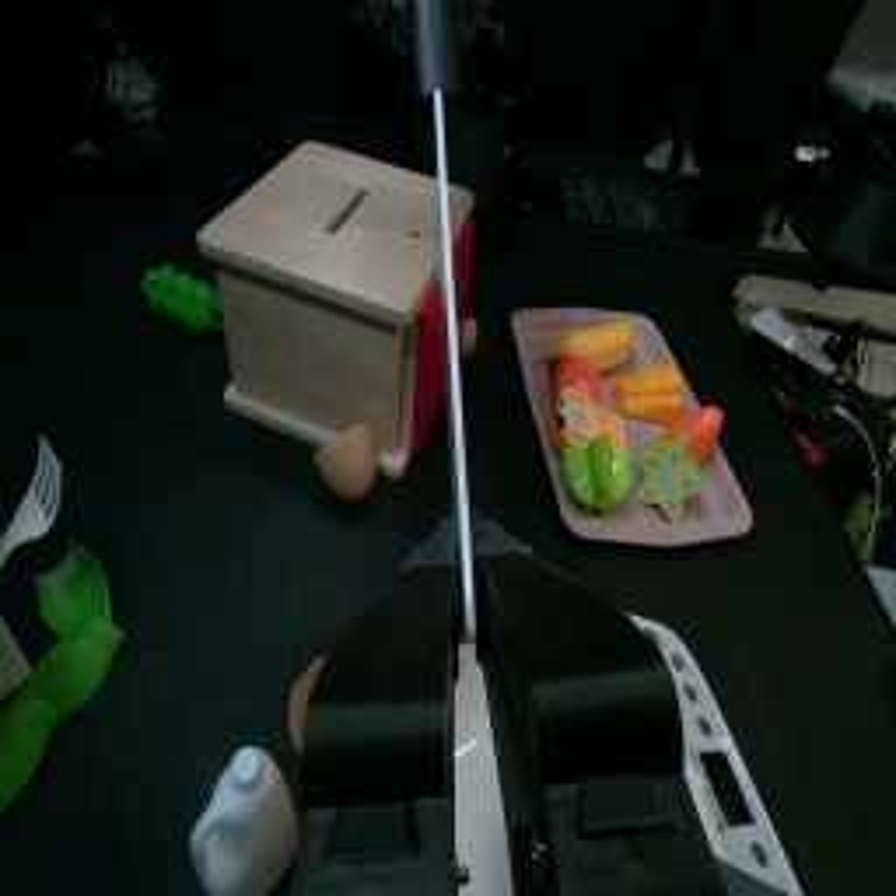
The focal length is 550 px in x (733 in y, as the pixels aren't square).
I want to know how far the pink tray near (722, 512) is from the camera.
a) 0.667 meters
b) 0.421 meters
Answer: b) 0.421 meters
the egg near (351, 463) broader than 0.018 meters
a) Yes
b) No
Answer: a) Yes
